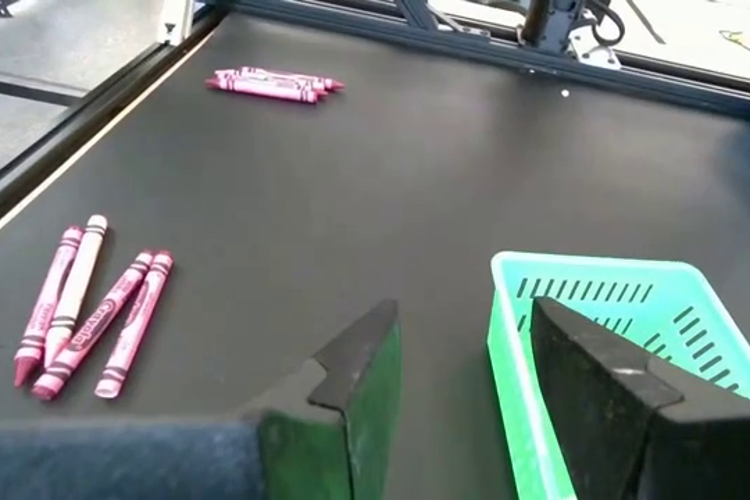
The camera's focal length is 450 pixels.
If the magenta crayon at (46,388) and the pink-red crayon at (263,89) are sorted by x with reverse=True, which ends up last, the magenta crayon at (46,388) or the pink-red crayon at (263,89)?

the magenta crayon

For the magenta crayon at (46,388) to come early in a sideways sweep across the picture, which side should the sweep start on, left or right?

left

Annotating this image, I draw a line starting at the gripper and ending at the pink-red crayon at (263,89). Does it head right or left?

left

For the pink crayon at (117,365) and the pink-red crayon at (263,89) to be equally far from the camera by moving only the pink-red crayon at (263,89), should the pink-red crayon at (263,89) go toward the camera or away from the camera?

toward the camera

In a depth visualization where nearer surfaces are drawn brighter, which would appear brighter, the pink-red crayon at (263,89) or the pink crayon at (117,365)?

the pink crayon

